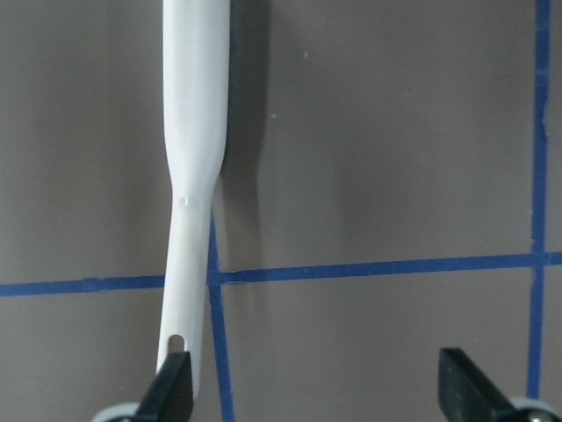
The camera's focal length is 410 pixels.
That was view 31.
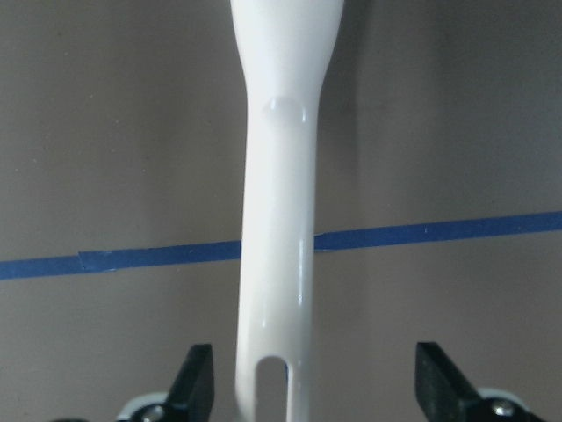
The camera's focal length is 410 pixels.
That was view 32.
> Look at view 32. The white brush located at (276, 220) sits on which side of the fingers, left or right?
Left
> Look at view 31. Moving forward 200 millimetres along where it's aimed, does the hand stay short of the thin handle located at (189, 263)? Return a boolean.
False
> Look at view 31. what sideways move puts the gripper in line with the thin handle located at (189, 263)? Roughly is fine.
Left by 69 millimetres
